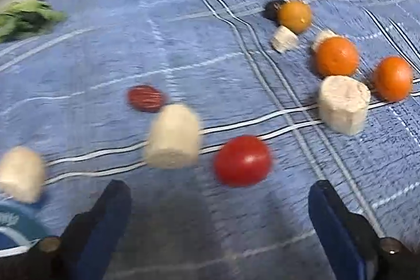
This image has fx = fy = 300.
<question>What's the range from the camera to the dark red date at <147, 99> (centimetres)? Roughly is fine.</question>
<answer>21 centimetres.</answer>
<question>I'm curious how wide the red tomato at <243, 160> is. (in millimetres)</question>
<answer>34 millimetres.</answer>
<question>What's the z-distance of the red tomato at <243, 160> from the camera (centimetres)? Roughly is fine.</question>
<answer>16 centimetres.</answer>
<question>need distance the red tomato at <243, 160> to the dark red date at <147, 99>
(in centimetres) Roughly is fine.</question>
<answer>9 centimetres.</answer>
